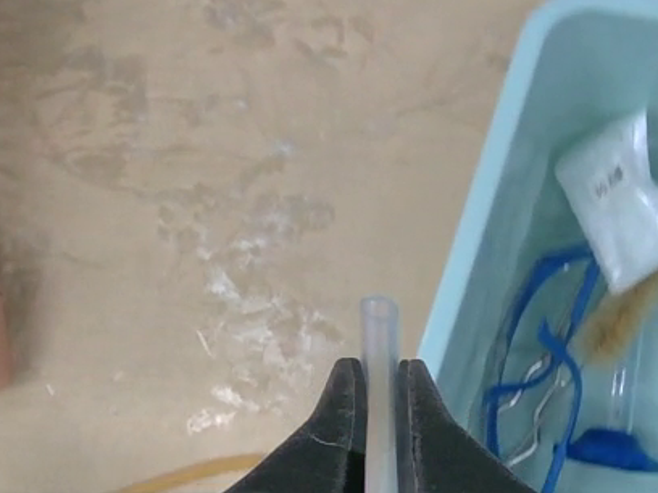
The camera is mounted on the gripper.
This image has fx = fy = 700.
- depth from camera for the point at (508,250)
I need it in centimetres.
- 36.0 centimetres.
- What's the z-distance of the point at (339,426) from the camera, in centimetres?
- 10.2 centimetres.
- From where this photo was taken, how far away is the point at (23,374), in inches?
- 19.4 inches.
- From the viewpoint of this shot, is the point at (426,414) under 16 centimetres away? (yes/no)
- Yes.
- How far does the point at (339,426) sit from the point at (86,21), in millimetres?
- 535 millimetres.
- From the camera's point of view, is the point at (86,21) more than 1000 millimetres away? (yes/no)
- No.
